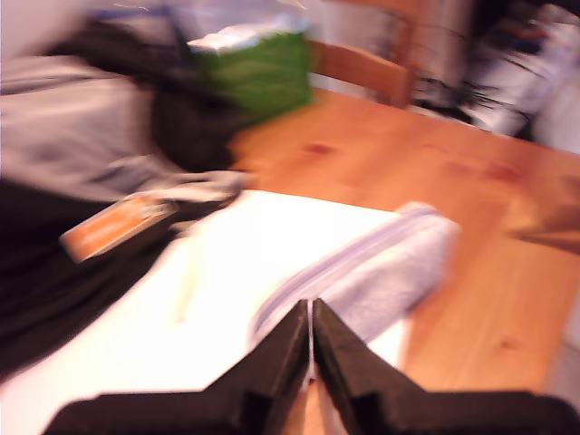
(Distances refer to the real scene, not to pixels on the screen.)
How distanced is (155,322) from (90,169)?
0.670ft

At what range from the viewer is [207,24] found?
0.54 meters

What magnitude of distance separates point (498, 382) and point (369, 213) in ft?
0.68

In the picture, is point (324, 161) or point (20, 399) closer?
point (20, 399)

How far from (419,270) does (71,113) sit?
40.7 centimetres

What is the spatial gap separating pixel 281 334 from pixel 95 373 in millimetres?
320

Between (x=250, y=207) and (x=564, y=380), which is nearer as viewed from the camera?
(x=564, y=380)

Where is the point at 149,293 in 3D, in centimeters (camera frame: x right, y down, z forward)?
(-14.6, 7.1, 41.0)

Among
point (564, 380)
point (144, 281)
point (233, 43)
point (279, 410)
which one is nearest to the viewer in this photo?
point (279, 410)

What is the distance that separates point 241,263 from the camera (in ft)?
1.38

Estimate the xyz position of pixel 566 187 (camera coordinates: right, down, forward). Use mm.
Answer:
(289, -38, 439)

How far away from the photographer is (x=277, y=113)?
632 mm

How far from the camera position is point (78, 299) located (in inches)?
16.07

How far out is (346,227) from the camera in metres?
0.44

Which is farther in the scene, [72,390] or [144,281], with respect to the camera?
[144,281]

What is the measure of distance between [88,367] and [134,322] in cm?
5.2

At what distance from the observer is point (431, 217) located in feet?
1.15

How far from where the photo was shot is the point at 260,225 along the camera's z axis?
458 millimetres

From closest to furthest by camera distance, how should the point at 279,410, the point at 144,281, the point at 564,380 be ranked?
the point at 279,410, the point at 564,380, the point at 144,281

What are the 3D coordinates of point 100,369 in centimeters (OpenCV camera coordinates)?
(-17.0, 12.8, 35.8)

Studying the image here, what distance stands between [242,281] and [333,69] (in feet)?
1.52

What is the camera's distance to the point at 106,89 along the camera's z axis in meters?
0.48

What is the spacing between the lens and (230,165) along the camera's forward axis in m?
0.54
